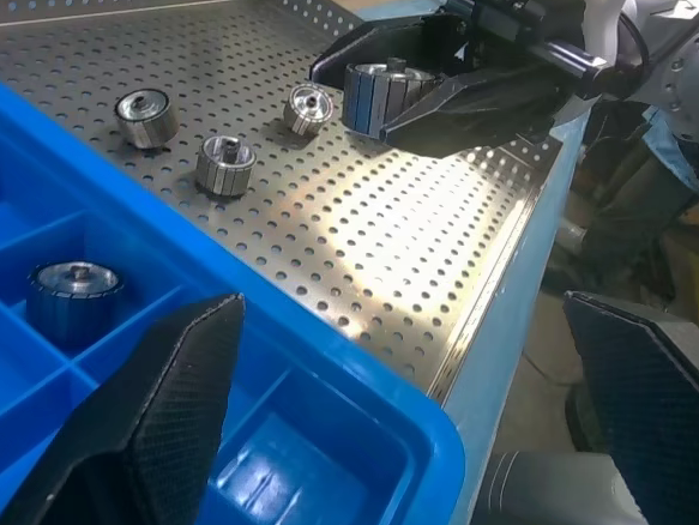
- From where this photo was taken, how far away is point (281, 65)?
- Roughly 46.1 cm.
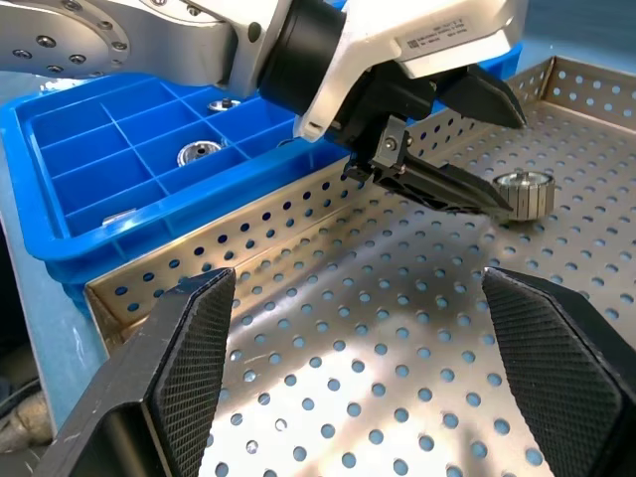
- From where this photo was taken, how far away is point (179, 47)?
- Roughly 15.1 cm.
